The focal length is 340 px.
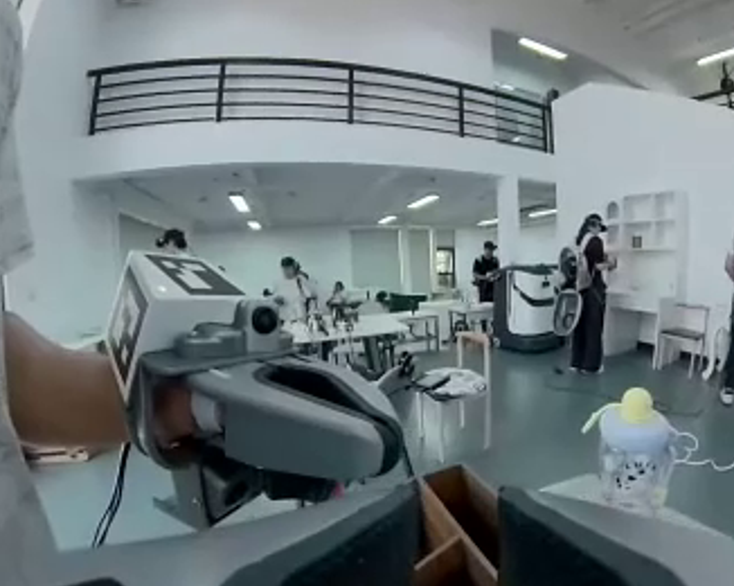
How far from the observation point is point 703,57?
3161mm

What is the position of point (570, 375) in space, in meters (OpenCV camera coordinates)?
(1.943, 0.788, 2.821)

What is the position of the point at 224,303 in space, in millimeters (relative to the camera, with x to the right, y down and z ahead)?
(-87, 5, 207)

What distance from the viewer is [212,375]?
0.549 ft

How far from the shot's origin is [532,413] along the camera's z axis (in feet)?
7.285

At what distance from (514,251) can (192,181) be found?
433.2 centimetres

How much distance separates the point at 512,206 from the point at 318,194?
8.965 feet

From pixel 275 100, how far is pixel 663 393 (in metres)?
4.982

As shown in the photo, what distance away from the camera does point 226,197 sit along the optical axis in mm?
4726

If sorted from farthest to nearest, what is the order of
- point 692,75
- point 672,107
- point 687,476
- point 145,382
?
point 692,75 > point 672,107 > point 687,476 > point 145,382

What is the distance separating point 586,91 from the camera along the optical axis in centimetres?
367.7

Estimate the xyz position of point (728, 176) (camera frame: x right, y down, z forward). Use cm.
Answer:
(342.2, -128.4, 209.9)

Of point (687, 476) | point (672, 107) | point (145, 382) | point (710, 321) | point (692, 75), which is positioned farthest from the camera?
point (692, 75)

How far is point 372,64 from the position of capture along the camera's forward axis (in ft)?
12.761

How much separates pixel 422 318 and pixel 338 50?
138.91 inches

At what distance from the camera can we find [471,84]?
13.488 ft

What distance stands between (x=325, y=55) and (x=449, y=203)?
8.973 feet

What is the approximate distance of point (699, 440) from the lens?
1.348 meters

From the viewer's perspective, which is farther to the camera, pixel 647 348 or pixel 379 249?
pixel 379 249

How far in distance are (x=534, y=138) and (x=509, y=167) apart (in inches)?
28.70

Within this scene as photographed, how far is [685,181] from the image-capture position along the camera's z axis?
2554mm

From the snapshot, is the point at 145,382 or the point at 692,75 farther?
the point at 692,75

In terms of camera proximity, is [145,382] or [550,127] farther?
[550,127]
